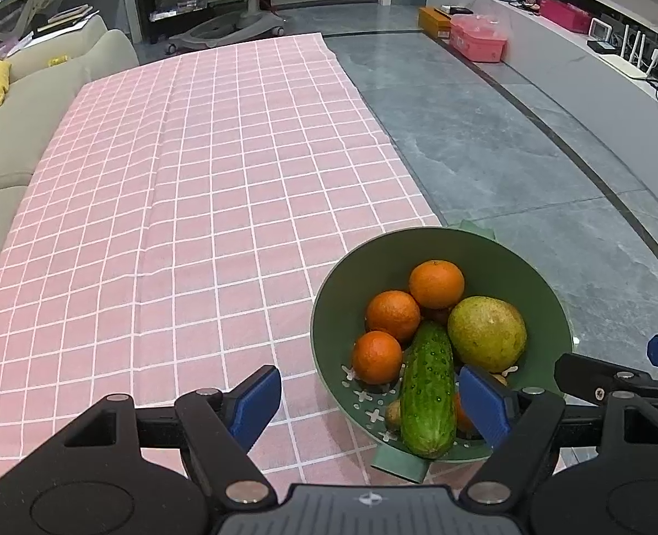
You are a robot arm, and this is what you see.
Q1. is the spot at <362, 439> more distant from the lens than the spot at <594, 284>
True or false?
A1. False

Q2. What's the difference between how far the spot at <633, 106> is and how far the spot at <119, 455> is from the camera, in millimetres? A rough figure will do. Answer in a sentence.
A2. The spot at <633, 106> is farther by 1007 mm.

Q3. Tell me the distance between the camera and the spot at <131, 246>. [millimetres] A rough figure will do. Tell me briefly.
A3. Looks like 448 mm.

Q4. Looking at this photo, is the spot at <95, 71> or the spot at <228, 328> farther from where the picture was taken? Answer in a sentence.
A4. That would be the spot at <95, 71>.

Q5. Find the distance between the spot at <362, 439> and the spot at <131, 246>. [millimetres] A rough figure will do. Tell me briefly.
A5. ~338 mm

